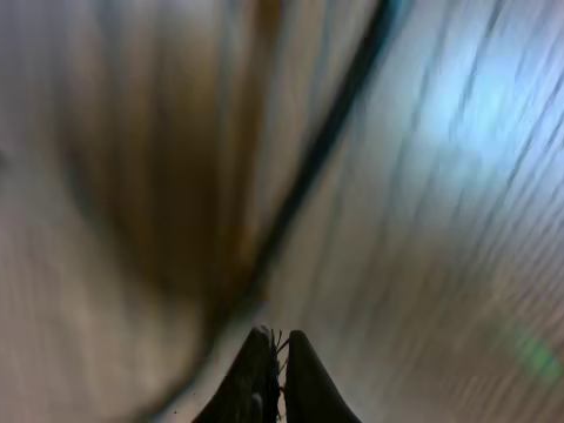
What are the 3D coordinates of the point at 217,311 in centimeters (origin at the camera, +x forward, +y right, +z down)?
(10.5, -1.8, 2.8)

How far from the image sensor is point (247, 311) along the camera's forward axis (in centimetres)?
10.6

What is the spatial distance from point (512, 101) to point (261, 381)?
0.257ft

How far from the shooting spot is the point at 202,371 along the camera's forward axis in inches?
4.60

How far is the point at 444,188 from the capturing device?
9.2 cm

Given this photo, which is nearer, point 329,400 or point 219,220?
point 329,400

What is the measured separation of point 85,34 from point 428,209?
84 millimetres

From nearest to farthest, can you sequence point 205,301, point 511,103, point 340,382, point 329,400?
point 329,400 < point 511,103 < point 205,301 < point 340,382

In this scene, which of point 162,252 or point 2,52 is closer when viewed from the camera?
point 2,52

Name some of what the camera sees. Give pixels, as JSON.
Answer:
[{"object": "dark cable strand", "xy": [324, 141]}]

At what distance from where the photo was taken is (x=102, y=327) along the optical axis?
108 mm

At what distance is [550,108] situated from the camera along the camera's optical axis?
3.30 inches

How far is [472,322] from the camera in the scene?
11.4 cm

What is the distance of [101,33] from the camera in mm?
73

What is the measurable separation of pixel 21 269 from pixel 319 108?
8.4 centimetres

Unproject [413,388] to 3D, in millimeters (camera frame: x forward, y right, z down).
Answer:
(127, 44, 60)

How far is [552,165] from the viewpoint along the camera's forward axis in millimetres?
90
